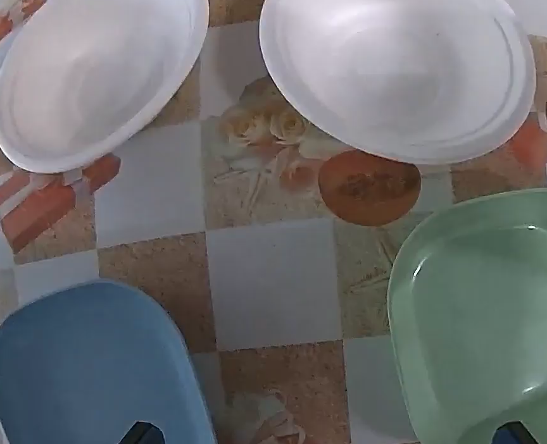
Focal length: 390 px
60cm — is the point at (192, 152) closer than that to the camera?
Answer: yes
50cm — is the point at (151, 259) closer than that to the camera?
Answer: yes
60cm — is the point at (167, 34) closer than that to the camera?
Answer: yes
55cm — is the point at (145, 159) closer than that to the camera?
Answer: yes
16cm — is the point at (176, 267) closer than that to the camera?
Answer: no
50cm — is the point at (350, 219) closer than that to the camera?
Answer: yes
